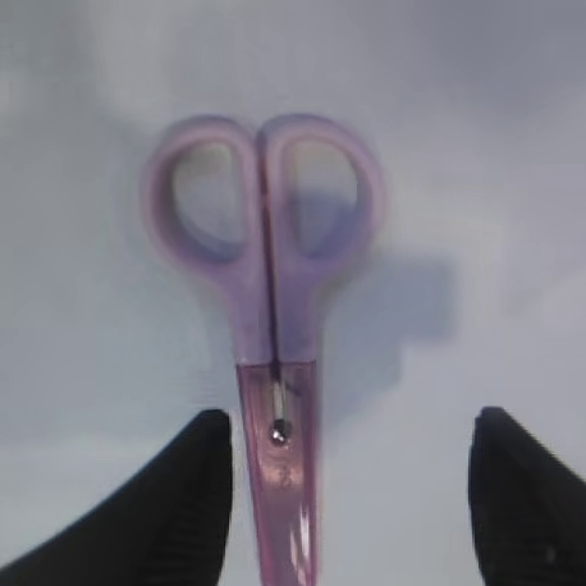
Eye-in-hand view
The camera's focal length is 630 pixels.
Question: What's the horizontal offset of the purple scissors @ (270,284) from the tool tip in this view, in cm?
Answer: Left by 1.9 centimeters.

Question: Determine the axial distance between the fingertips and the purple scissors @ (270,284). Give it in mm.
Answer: Around 34 millimeters.

